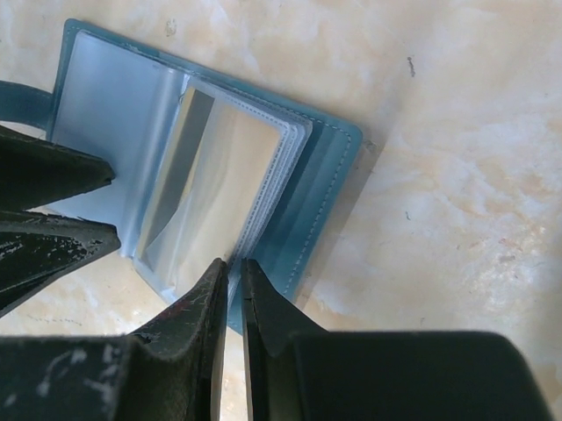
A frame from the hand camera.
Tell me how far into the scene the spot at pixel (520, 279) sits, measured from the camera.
~0.14m
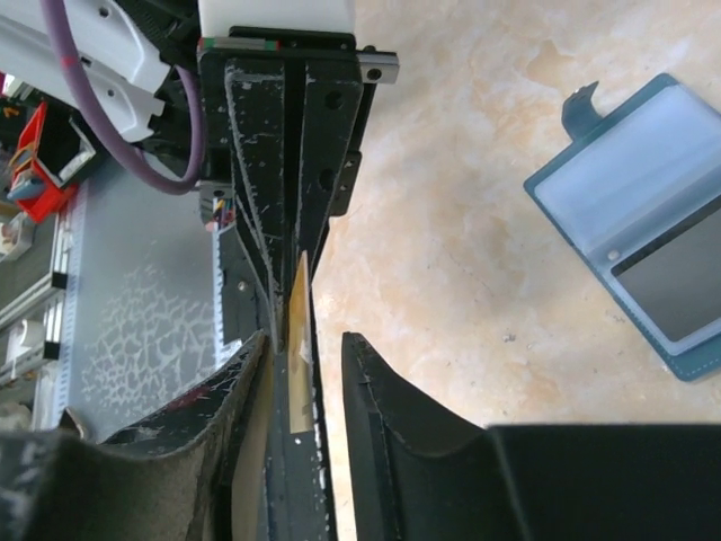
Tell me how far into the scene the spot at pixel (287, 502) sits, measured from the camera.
~0.41m
